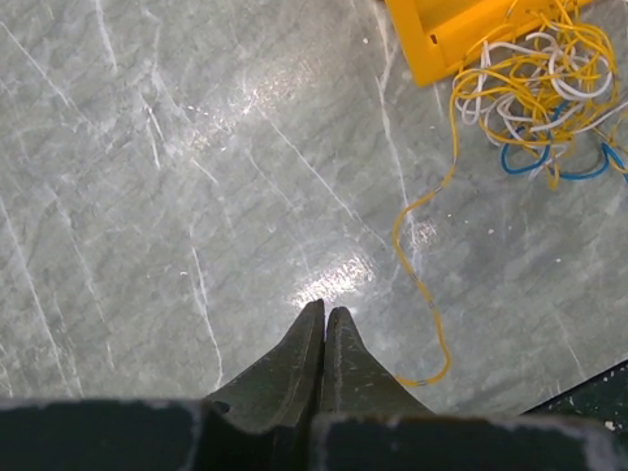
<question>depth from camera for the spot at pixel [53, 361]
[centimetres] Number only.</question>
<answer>33.6</answer>
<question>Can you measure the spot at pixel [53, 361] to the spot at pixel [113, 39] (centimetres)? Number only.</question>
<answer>20.3</answer>
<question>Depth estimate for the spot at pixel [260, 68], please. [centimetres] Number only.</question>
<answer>28.0</answer>
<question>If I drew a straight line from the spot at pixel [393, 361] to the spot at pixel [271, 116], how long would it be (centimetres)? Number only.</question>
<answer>16.4</answer>
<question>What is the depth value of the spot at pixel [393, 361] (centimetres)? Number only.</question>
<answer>31.3</answer>
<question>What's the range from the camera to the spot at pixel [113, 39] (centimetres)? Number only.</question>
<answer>28.4</answer>
